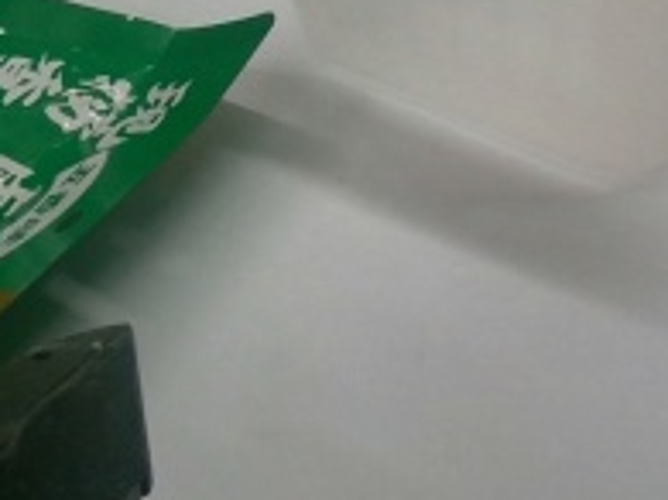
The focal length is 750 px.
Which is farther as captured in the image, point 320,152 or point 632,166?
point 320,152

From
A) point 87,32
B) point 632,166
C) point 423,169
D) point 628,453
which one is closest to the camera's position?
point 628,453

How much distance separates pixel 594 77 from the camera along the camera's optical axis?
0.576 ft

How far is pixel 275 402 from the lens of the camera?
171mm

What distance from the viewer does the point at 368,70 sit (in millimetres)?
238

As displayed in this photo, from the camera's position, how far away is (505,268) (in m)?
0.183

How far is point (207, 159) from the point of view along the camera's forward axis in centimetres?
23.3

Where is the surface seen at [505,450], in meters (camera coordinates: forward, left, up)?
(0.152, -0.036, -0.043)

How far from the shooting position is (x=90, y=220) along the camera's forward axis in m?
0.178

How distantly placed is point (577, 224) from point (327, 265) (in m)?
0.066

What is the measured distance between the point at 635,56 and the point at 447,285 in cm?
6.9

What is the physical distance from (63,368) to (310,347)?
0.102m

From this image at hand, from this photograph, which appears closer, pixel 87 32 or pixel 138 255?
pixel 138 255

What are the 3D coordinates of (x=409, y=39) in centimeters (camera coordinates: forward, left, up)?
(21.2, -2.2, 5.9)

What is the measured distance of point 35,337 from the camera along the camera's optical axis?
20.0cm

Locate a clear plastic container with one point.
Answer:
(570, 1)

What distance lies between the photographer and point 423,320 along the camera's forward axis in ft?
0.584

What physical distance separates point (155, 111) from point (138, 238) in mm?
35
